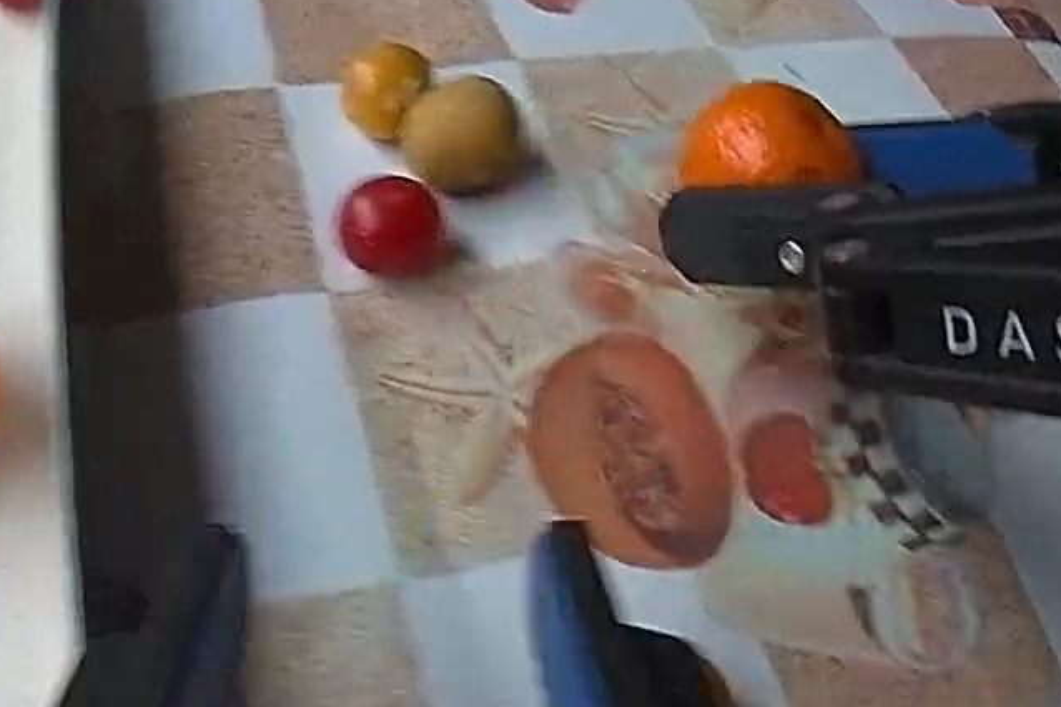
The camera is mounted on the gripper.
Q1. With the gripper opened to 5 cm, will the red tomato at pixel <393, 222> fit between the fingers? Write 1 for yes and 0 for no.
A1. 1

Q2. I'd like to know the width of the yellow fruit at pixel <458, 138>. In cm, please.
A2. Around 2.7 cm across.

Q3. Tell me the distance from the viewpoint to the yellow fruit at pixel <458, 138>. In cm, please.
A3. 22.0 cm, roughly.

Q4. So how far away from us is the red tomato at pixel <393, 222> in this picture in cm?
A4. 20.7 cm or so.

